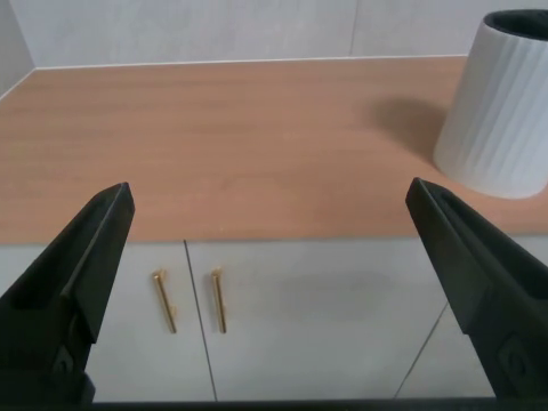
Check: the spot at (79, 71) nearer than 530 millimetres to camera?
nope
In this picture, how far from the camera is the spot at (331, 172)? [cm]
53.9
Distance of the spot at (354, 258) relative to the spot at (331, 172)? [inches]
5.0
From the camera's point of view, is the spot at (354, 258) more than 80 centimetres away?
nope
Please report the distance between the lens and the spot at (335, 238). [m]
0.450
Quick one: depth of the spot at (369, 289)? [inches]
21.9
